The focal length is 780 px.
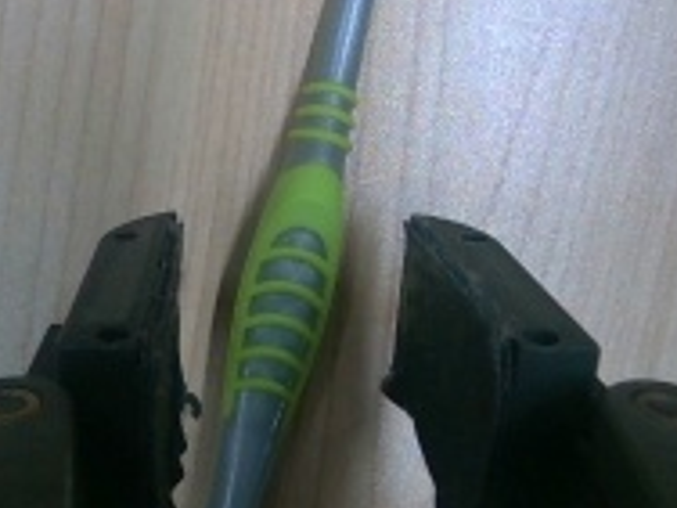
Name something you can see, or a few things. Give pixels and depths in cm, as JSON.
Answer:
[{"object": "toothbrush", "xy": [304, 221], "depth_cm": 10.7}]

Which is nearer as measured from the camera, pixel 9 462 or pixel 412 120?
pixel 9 462

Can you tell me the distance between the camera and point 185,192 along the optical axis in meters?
0.116

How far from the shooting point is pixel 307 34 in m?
0.117

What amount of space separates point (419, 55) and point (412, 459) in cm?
6.1

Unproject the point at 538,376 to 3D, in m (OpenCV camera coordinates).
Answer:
(0.018, 0.011, 0.074)

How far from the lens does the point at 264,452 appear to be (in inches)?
4.28

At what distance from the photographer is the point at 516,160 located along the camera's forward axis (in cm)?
12.2

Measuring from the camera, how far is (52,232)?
11.4cm

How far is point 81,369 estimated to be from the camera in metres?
0.071

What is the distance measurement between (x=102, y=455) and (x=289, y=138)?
0.180 ft

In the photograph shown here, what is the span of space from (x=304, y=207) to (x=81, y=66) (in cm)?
4.1

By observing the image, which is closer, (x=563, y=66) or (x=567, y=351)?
(x=567, y=351)

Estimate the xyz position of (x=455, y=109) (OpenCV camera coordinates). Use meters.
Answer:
(0.017, -0.021, 0.120)

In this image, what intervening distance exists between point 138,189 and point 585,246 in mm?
68

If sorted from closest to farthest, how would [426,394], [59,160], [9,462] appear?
[9,462] → [426,394] → [59,160]

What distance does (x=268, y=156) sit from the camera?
0.117 metres

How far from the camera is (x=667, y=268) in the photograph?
0.126m
